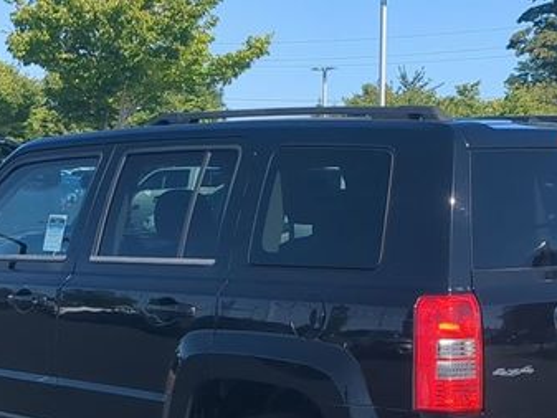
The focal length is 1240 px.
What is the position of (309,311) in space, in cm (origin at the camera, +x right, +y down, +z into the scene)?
(11, 37, 450)

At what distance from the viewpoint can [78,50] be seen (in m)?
24.7

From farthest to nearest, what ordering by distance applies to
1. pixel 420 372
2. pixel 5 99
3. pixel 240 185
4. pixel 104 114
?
pixel 5 99 → pixel 104 114 → pixel 240 185 → pixel 420 372

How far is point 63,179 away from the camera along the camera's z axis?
19.4 ft

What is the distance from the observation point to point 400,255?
4.38 m

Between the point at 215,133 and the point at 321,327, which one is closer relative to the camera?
the point at 321,327

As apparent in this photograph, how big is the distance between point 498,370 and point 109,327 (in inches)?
70.1

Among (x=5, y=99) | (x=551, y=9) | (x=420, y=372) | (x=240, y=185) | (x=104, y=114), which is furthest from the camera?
(x=551, y=9)

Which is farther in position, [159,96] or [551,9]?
[551,9]

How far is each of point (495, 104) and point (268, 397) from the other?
3763 centimetres

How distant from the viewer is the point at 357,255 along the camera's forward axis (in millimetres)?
4516

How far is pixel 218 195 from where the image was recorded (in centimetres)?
514

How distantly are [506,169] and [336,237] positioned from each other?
2.20 ft

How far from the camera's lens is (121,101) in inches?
992

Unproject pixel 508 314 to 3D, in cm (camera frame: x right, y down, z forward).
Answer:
(79, 36, 426)

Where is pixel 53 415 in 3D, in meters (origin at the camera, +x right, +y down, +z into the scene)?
(-1.00, 0.92, 5.48)

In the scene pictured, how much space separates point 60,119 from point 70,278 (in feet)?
72.4

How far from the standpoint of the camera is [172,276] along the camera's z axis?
16.7ft

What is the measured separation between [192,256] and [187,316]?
297mm

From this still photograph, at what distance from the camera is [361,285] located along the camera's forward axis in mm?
4410

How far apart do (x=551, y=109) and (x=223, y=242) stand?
43711 millimetres

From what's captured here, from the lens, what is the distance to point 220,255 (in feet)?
16.4

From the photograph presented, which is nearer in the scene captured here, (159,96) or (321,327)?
(321,327)
